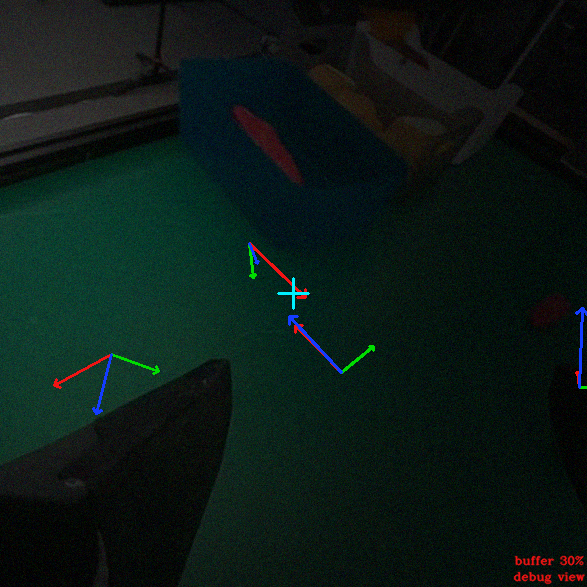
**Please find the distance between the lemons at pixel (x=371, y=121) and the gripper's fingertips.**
43.6 centimeters

